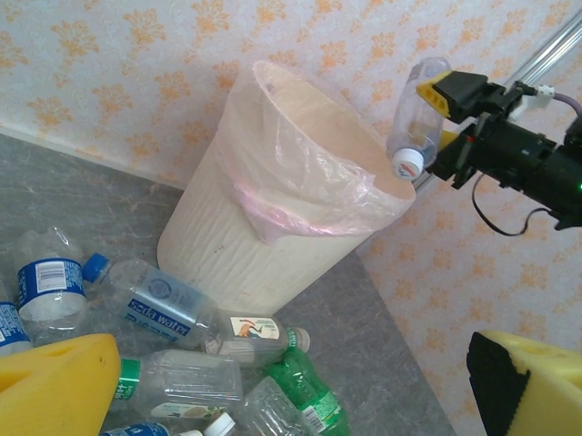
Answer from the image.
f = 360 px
### If the blue label at column 57, row 274 were nudged slightly to the left from the camera's view, would the blue label at column 57, row 274 and the green bottle at column 294, row 372 end up closer together or further apart?
further apart

### For a person facing the camera, which one is on their right, the blue label at column 57, row 274 or the green bottle at column 294, row 372?
the blue label

